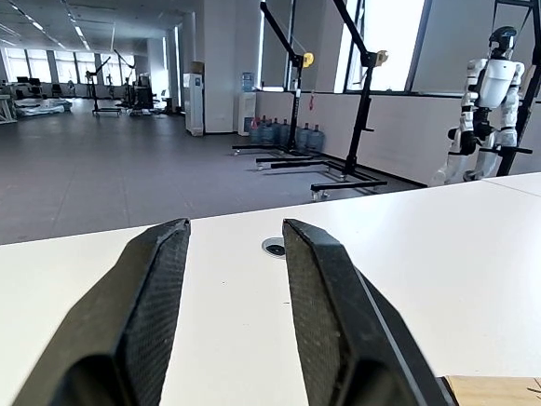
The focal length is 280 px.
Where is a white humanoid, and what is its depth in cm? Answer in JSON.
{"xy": [494, 77], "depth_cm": 164.5}
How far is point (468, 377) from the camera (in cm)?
20.9
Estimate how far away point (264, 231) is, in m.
0.432
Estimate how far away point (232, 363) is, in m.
0.227
